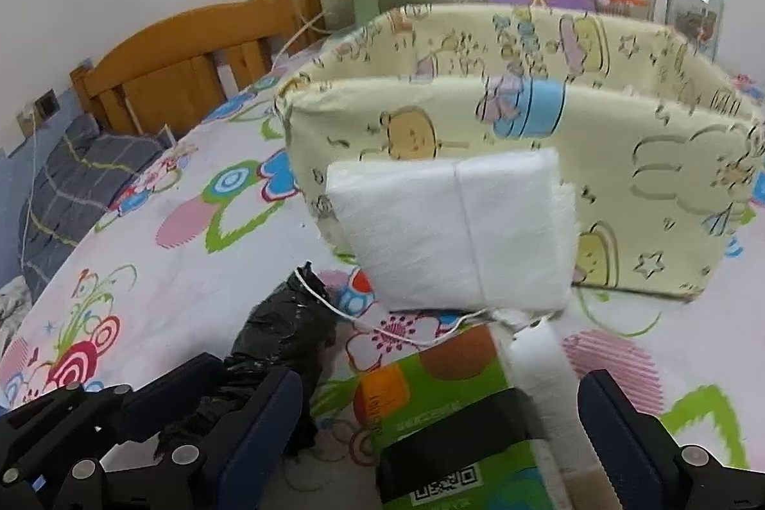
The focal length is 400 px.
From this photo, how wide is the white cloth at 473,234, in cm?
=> 8.6
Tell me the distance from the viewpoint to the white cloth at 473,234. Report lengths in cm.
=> 13.5
